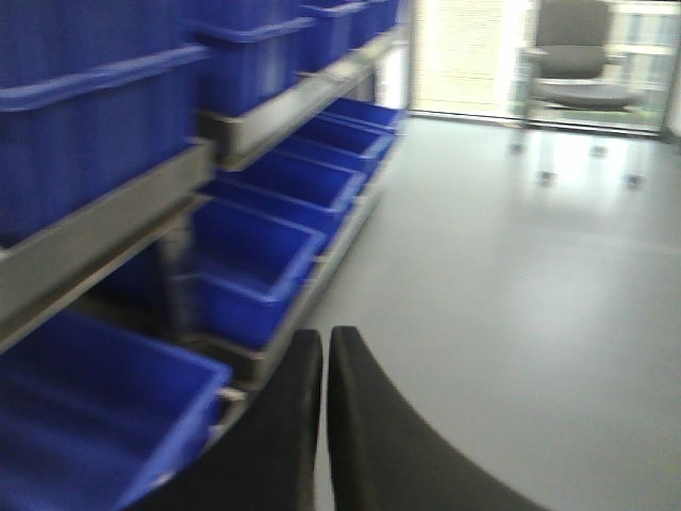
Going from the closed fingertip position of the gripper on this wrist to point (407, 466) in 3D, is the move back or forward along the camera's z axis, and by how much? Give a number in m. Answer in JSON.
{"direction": "back", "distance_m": 0.053}

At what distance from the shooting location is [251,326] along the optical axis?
1.224 m

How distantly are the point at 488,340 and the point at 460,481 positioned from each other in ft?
5.413

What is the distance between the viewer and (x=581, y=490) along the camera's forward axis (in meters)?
1.173

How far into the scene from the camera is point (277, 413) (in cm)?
8.1

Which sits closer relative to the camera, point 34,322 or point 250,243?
point 34,322

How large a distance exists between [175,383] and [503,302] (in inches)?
45.86

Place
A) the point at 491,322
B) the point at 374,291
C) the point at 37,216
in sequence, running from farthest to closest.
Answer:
the point at 374,291
the point at 491,322
the point at 37,216

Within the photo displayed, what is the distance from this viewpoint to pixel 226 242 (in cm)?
156.1

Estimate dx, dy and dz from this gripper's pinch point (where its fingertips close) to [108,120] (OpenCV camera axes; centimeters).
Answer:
(-27.0, -16.6, 52.8)

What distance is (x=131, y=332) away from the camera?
102.2cm

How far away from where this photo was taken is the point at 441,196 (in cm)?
246.8

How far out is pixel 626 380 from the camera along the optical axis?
4.892 ft

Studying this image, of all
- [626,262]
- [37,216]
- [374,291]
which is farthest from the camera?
[626,262]

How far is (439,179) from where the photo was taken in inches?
104.46

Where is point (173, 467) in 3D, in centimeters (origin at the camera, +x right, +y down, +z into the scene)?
(-21.0, 32.1, 72.1)

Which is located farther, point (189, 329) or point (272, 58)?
point (189, 329)

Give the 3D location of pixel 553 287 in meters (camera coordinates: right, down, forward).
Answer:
(0.774, 0.192, 1.818)

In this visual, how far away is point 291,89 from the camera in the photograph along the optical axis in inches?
47.41

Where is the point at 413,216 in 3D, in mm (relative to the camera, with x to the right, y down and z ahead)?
(369, -67, 2286)

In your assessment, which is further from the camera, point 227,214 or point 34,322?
point 227,214

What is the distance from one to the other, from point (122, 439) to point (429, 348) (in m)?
0.912

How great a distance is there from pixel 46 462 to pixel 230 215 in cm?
79.0

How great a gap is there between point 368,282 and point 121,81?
1.332 meters

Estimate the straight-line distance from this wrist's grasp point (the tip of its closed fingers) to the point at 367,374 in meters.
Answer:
0.028

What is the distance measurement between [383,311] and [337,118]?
1.007 m

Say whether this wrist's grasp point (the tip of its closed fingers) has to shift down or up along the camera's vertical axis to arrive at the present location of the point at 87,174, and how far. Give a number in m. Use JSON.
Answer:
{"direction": "up", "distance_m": 0.100}
